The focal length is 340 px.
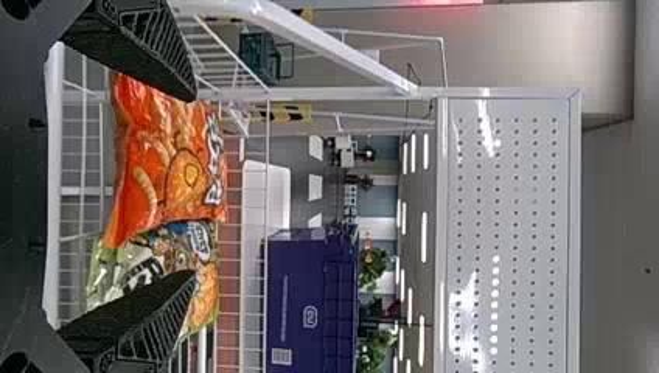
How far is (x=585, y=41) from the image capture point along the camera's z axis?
6.500 feet

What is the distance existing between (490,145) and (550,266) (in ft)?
0.605

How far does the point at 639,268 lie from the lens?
1868 mm

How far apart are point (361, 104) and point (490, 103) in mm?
1824

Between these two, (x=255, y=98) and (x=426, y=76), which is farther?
(x=426, y=76)

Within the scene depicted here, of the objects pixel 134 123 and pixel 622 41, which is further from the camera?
pixel 622 41

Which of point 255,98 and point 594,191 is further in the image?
point 594,191

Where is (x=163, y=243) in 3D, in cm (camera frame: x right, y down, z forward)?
(-16.8, 5.9, 34.1)

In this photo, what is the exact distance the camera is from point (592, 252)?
225.3 centimetres

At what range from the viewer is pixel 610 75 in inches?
77.05

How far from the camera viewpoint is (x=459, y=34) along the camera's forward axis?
6.854ft

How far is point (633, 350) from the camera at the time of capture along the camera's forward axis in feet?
6.236

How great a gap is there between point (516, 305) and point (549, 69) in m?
2.069

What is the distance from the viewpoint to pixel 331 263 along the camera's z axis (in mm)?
1112

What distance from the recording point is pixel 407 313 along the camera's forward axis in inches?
321.35

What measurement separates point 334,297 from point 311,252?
0.548 feet

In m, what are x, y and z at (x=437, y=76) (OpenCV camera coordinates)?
(0.662, -0.665, 2.061)
